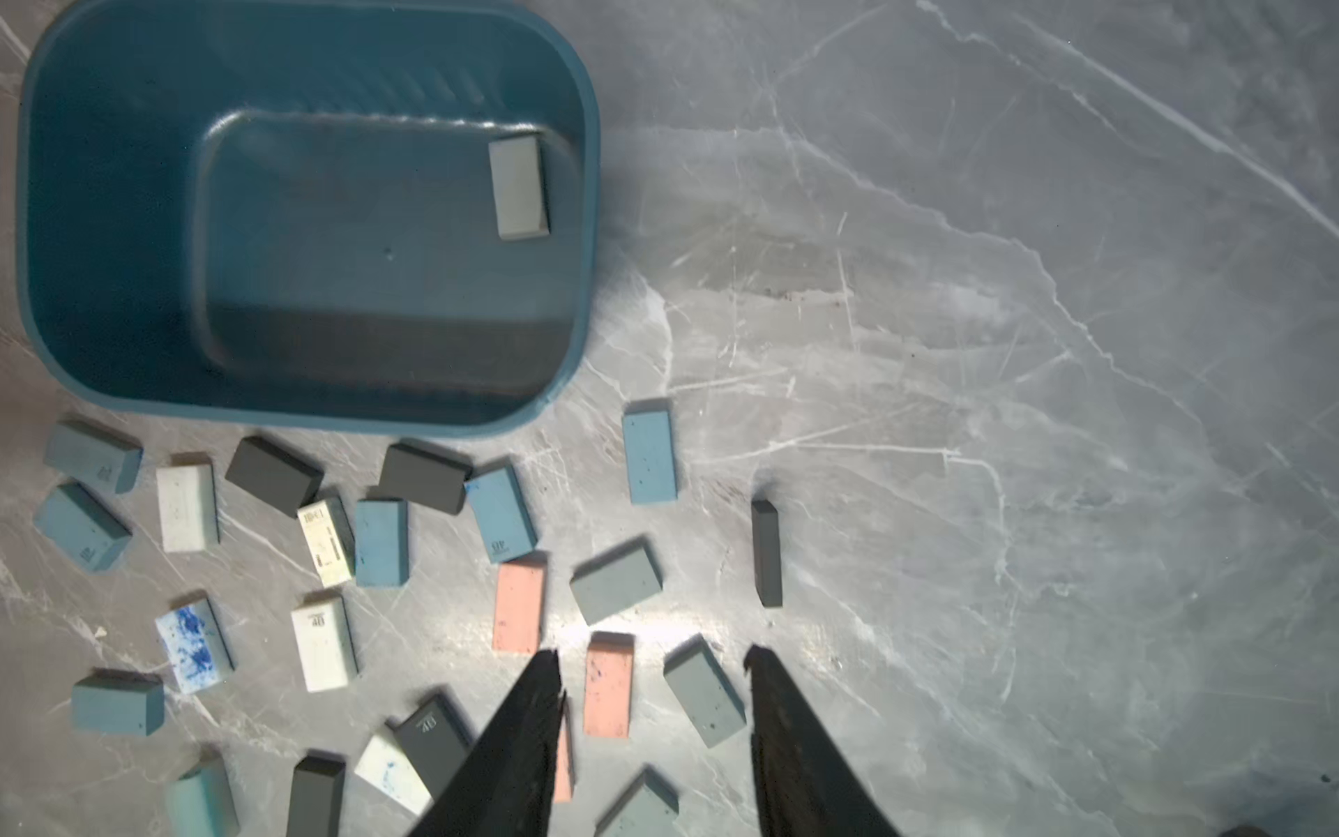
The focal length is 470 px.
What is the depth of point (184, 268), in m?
0.253
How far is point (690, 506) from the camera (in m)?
0.256
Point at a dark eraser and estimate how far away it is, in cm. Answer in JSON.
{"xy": [267, 472], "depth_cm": 25.5}
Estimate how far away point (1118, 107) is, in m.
0.238
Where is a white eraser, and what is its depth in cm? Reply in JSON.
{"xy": [513, 155], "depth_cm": 23.9}
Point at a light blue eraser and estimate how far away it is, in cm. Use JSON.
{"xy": [379, 515], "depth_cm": 25.3}
